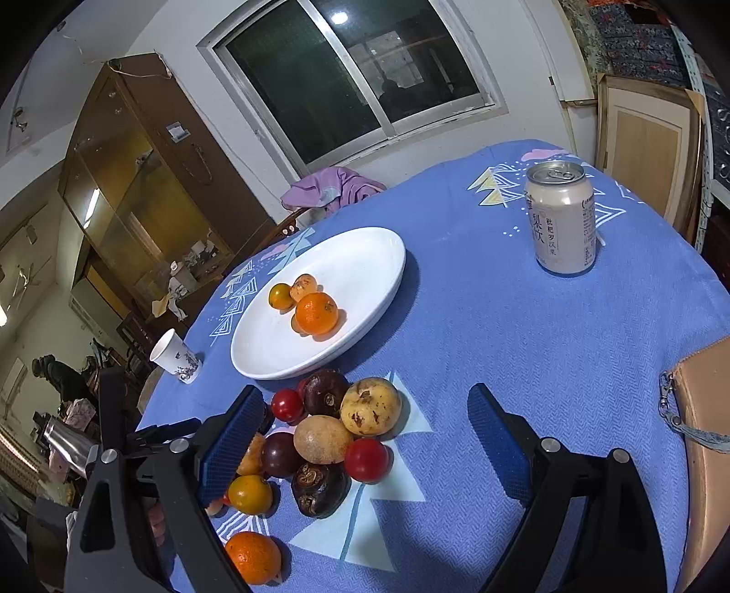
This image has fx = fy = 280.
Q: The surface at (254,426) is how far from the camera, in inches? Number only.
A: 3.8
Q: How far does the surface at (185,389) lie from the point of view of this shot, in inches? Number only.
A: 16.2
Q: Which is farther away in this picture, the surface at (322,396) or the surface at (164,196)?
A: surface at (164,196)
